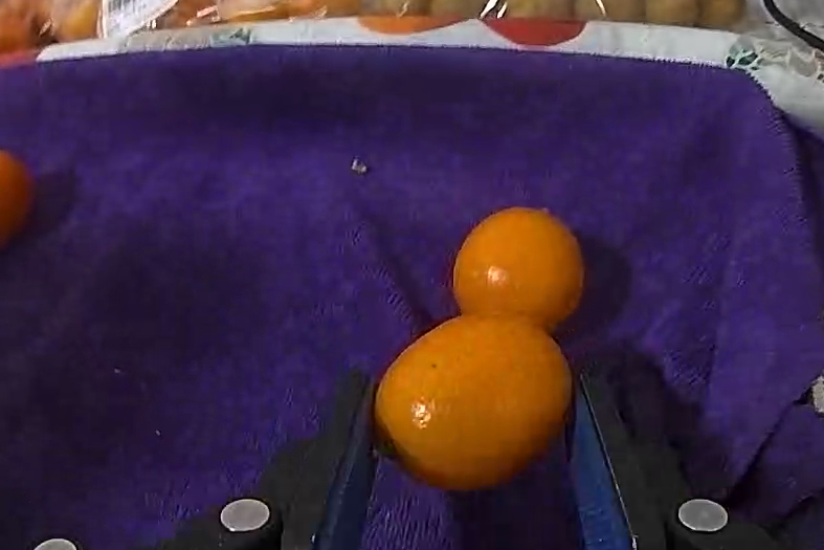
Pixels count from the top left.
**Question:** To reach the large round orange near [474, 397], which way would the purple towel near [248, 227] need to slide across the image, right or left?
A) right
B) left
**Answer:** A)

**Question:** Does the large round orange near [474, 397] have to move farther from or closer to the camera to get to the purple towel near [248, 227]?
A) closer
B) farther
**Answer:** B)

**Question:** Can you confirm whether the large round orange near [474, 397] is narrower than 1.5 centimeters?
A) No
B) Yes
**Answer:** A)

